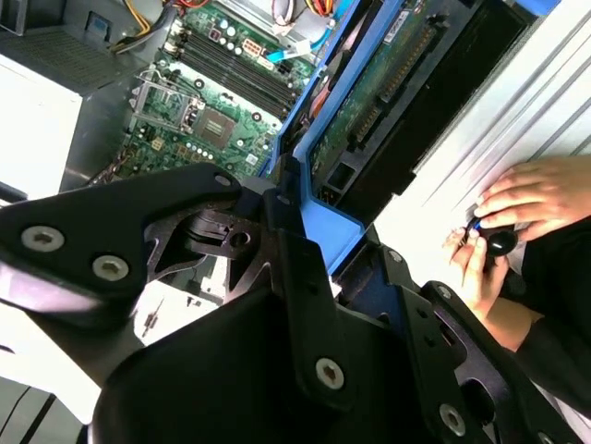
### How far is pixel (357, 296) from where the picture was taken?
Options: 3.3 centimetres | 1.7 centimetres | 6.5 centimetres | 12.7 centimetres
12.7 centimetres

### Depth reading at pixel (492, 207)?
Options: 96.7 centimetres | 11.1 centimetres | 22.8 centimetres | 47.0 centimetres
47.0 centimetres

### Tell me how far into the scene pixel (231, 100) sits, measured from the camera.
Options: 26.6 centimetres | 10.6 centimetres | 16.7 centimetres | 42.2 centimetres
42.2 centimetres

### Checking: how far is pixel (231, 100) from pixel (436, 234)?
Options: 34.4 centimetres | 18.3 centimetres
34.4 centimetres

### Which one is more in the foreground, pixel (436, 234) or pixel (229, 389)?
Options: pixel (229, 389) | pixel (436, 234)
pixel (229, 389)

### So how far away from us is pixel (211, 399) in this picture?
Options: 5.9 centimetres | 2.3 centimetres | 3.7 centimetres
5.9 centimetres

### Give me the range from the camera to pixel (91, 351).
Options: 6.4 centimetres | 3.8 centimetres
6.4 centimetres

